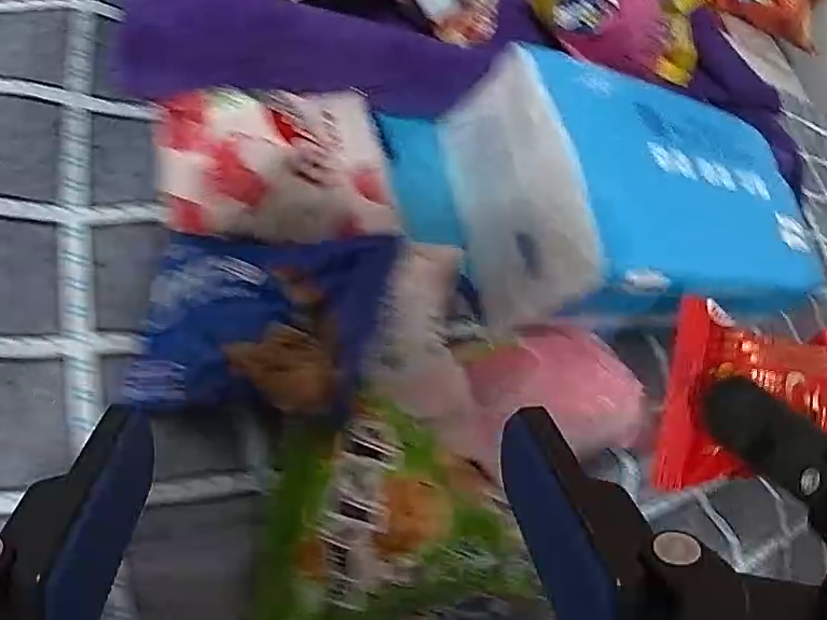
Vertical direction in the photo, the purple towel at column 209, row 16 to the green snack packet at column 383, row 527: down.
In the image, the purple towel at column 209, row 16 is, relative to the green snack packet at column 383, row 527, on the left.
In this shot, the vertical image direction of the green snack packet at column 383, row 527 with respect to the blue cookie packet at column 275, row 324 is down.
